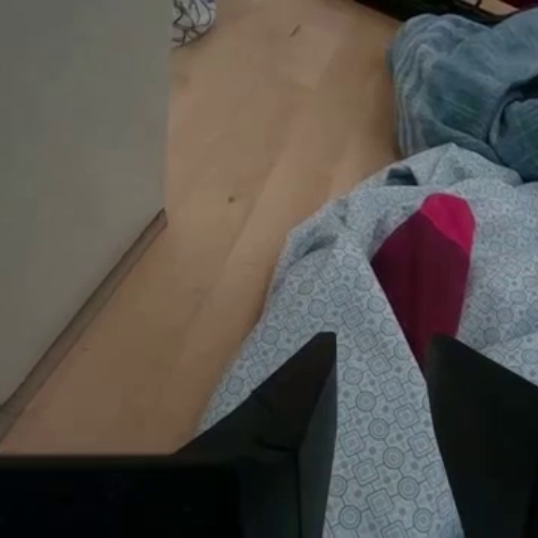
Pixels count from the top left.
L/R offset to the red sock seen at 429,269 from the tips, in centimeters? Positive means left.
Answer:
-2.9
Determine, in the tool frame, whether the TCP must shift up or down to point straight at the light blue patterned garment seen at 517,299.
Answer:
down
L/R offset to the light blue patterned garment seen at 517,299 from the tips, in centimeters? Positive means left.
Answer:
-7.4
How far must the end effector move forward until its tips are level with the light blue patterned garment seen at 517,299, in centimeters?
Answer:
11.6
